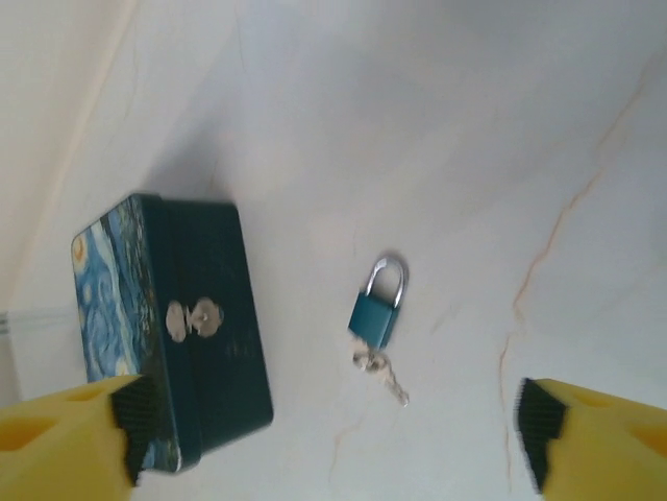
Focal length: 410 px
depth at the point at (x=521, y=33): 18.0 centimetres
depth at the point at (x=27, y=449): 6.2 centimetres
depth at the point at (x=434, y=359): 21.0 centimetres
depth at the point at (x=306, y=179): 26.5 centimetres
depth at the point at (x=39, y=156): 53.8 centimetres
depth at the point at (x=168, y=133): 37.4 centimetres
